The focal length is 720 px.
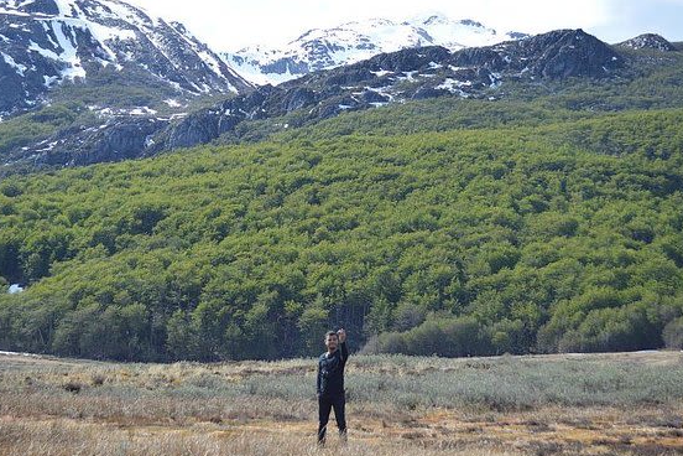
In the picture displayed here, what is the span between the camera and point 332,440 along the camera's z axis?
11274 millimetres

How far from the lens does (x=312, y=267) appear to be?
75.9 meters

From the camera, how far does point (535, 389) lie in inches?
1006

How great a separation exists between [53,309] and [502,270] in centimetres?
4489

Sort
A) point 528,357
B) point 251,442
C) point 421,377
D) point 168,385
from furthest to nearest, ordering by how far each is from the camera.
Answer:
point 528,357
point 421,377
point 168,385
point 251,442

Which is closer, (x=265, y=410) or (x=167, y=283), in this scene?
(x=265, y=410)

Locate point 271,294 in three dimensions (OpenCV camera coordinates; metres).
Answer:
(-6.81, 6.44, 70.28)

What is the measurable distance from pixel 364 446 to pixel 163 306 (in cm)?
6596

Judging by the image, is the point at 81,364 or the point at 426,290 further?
the point at 426,290

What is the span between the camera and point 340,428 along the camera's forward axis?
1136cm

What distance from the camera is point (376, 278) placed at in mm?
72804

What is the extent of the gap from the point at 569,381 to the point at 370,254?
162 ft

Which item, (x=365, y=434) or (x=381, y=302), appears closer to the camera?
(x=365, y=434)

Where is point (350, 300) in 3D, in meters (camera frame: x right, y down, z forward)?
(0.91, 7.18, 71.74)

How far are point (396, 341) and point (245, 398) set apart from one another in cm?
4235

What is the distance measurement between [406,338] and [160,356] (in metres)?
24.2

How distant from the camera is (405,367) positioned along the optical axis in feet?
117

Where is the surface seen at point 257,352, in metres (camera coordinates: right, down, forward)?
(-7.80, 11.60, 67.48)

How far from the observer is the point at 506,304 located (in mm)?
67796

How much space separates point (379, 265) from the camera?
76.0m

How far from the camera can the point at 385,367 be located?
35520 mm

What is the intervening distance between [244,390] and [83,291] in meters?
56.5

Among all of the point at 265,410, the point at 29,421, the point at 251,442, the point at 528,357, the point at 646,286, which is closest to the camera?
the point at 251,442
